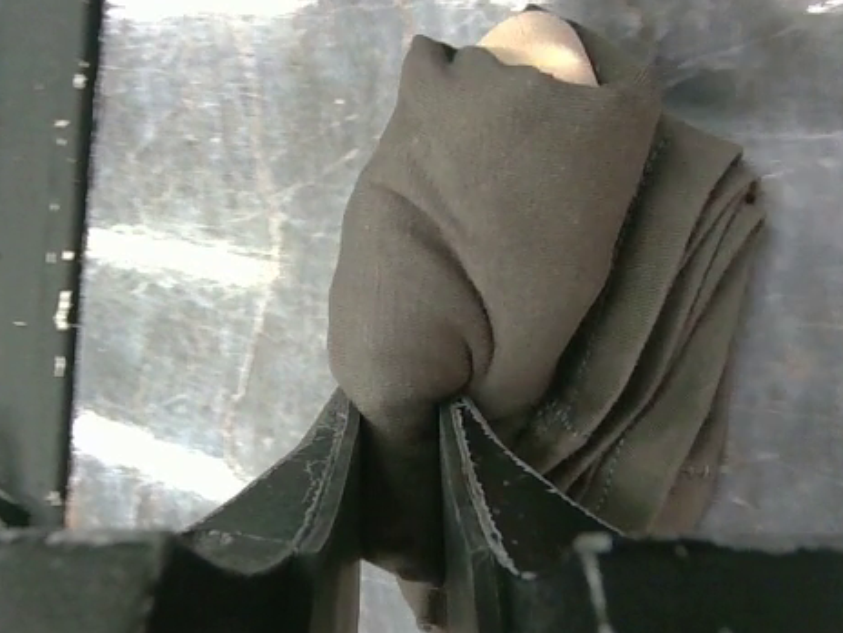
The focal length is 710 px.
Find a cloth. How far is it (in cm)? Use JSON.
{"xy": [547, 244], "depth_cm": 11.3}
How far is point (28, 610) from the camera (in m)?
0.03
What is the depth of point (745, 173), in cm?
12.5
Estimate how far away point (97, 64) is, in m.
0.21
